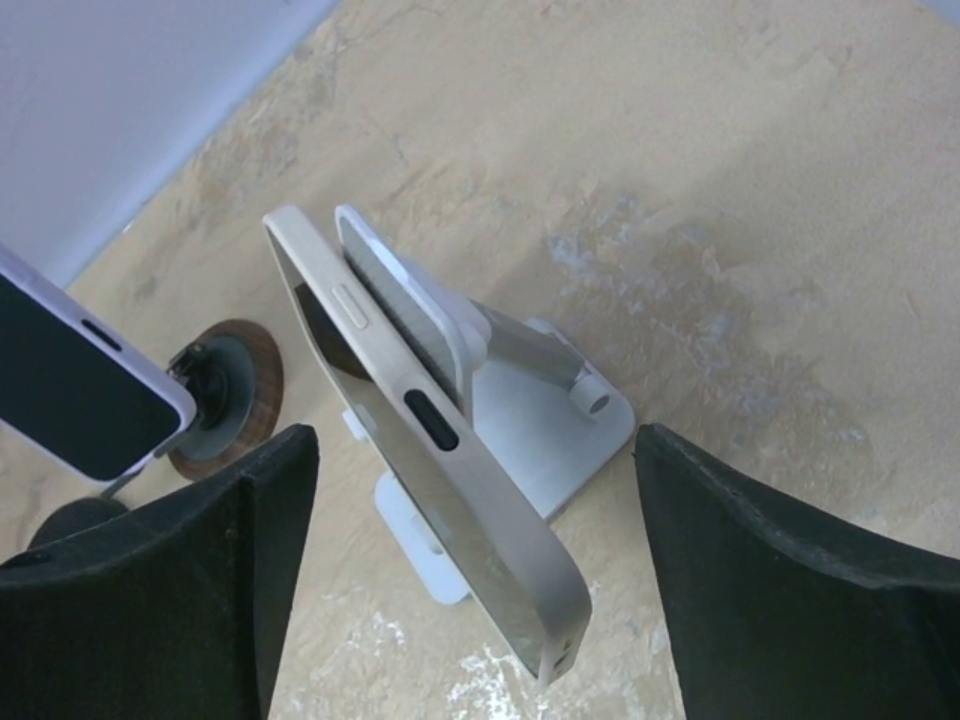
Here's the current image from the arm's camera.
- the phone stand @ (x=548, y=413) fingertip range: 4.4 inches.
